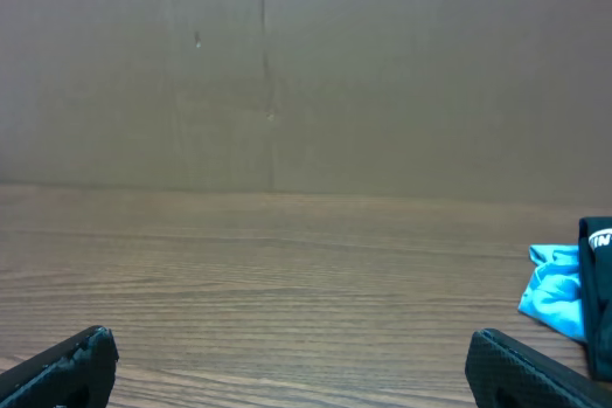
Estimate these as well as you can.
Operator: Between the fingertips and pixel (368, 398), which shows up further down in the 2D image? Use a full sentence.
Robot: In the 2D image, pixel (368, 398) appears further down.
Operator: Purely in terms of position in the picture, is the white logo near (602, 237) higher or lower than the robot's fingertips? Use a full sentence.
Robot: In the picture, the white logo near (602, 237) appears higher than the robot's fingertips.
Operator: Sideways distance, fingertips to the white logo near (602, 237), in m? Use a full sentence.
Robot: The lateral move that lines the hand up with the white logo near (602, 237) is 0.290 m right.
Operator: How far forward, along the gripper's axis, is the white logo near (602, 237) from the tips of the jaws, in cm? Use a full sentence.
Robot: The approach depth from the fingertips to the white logo near (602, 237) is about 23.9 cm.
